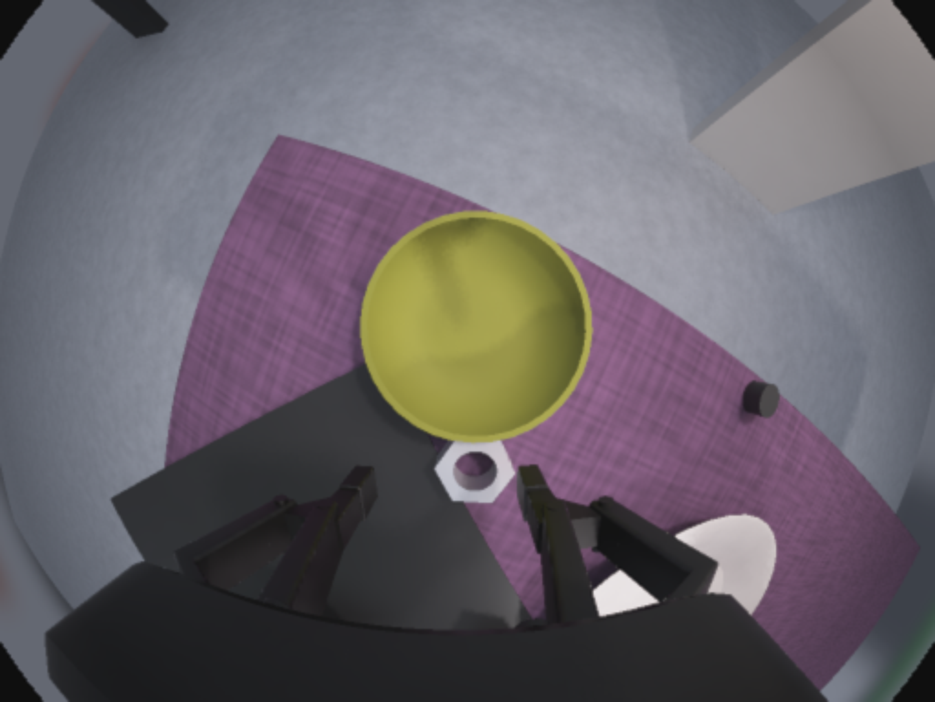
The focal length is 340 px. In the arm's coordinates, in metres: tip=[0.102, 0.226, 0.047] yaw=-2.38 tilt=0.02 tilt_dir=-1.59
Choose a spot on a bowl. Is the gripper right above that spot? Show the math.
Bowl: pixel (475, 326)
Where the gripper would land: (449, 456)
Error right in the image ≈ 0.013 m
Error up in the image ≈ 0.058 m
Image right, in the arm's axes = (cos(yaw), sin(yaw)) = (cos(-2.38), sin(-2.38)) = (-0.724, -0.690)
Image up, in the arm's axes = (-sin(yaw), cos(yaw)) = (0.690, -0.724)
Move = error right × image right + error up × image up = 0.013 × (-0.724, -0.690) + 0.058 × (0.690, -0.724) = (0.031, -0.051) m
New position = tip + move = (0.102, 0.226) + (0.031, -0.051) = (0.133, 0.175) m
Length of the move = √(0.031² + (-0.051)²) = 0.060 m
Lined up (within 0.02 m)? 0.060 ≥ 0.02, so no
